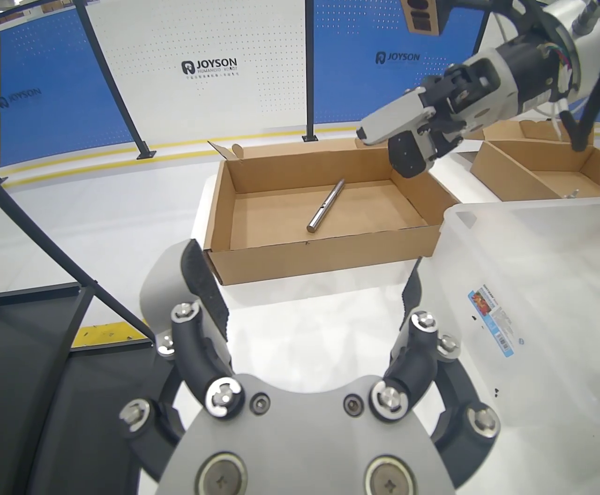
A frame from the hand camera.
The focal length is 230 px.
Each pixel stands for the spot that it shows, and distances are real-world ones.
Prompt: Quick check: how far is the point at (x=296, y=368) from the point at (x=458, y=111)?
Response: It comes to 256 millimeters.

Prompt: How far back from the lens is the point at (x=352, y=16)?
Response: About 1248 millimeters from the camera.

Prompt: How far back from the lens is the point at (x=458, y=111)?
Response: Its depth is about 164 millimeters.

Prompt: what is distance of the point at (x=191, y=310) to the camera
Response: 79 millimeters.

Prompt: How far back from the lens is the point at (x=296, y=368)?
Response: Roughly 210 millimeters.

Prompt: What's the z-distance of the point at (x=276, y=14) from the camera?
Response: I'd estimate 1195 millimeters.

